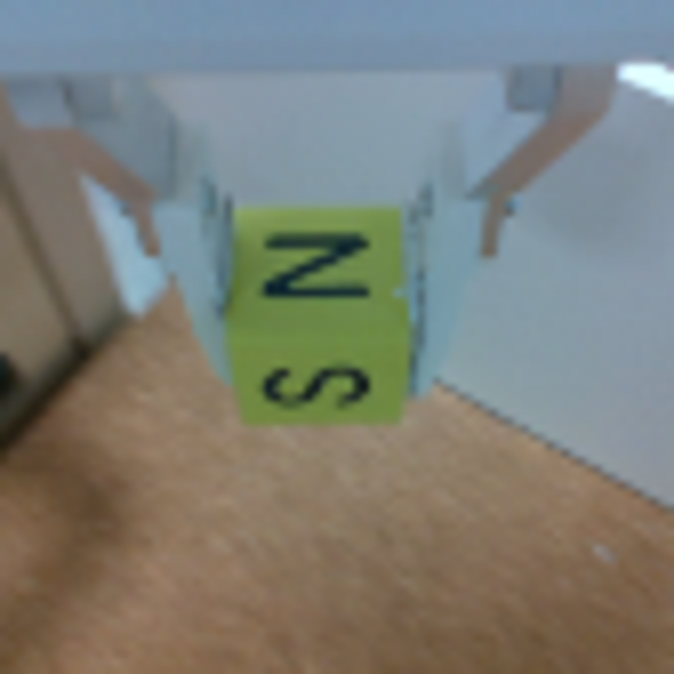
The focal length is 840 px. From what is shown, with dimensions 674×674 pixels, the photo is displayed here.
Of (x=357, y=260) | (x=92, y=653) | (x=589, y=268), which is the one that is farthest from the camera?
(x=92, y=653)

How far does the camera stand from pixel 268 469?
0.452m

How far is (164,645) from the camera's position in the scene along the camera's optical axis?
410 millimetres

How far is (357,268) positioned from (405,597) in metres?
0.292

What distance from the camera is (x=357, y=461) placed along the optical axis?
1.492ft

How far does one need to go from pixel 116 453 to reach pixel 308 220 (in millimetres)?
311

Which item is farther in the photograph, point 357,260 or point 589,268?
point 589,268

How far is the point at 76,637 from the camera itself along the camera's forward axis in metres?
0.411

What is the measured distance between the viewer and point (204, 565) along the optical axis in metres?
0.428

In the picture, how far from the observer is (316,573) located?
427 millimetres

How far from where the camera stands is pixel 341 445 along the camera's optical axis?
459mm

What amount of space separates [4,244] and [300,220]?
0.247 meters

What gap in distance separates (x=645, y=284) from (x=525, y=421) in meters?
0.145

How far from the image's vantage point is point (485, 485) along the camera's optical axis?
1.481 feet

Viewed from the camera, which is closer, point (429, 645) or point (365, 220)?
point (365, 220)

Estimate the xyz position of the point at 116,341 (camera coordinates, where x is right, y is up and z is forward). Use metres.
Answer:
(-0.130, -0.002, 0.481)

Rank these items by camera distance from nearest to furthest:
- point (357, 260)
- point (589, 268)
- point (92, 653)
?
point (357, 260)
point (589, 268)
point (92, 653)

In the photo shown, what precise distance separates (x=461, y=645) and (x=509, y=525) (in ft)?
0.218

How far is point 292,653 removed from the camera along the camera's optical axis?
1.340 ft

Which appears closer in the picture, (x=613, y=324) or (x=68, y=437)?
(x=613, y=324)

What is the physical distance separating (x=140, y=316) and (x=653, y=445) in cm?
28.4

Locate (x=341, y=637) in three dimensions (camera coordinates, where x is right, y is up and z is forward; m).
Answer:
(-0.002, -0.146, 0.412)

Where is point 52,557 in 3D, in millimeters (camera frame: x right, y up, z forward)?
(-148, -111, 430)
